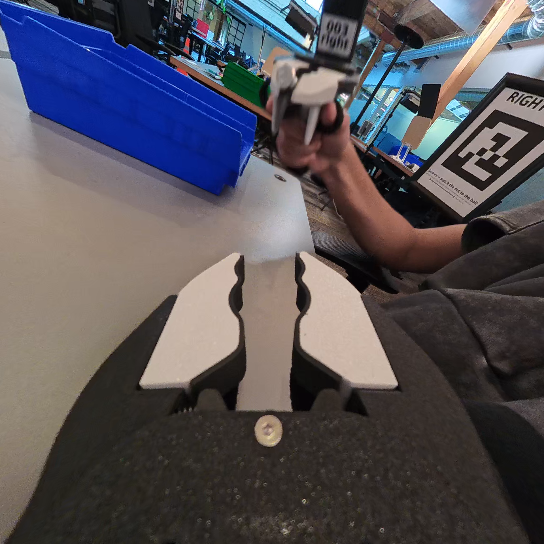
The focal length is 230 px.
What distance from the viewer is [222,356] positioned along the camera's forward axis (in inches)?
2.71

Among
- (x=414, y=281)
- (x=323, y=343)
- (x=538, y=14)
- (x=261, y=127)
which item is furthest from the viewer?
(x=538, y=14)

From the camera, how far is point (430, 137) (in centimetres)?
428.9

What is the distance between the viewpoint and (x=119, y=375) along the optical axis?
64mm

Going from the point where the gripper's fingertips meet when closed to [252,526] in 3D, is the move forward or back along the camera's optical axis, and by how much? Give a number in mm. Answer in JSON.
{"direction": "back", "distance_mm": 106}

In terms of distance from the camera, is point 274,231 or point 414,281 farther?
point 414,281

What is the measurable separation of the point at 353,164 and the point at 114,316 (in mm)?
368

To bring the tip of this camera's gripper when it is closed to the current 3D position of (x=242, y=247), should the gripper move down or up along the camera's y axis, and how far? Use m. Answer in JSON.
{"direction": "up", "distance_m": 0.023}

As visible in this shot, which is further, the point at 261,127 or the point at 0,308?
the point at 261,127

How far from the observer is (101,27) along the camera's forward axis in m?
2.348

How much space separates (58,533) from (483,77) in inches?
246.87

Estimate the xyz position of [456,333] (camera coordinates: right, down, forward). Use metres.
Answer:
(0.186, 0.062, 0.230)

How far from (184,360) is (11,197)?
0.844 ft

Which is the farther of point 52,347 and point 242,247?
point 242,247

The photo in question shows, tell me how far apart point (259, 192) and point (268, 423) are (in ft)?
1.493

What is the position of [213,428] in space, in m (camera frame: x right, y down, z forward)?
(-0.013, 0.034, 0.049)

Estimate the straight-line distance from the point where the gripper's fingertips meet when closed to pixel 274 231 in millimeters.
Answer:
238

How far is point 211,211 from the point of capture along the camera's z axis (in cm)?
33.0

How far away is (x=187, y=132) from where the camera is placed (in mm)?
305

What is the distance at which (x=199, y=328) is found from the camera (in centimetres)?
7.8

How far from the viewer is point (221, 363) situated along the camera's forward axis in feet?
0.219

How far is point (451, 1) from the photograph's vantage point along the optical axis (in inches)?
111.55

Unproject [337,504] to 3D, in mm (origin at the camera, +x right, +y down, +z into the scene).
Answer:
(11, 40, 40)

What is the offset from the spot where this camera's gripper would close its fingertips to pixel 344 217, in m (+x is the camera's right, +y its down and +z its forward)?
(0.137, -0.092, 0.282)

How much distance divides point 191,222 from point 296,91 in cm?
18.1

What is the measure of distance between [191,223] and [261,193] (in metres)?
0.218

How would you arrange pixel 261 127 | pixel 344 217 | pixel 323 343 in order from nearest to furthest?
pixel 323 343 → pixel 344 217 → pixel 261 127
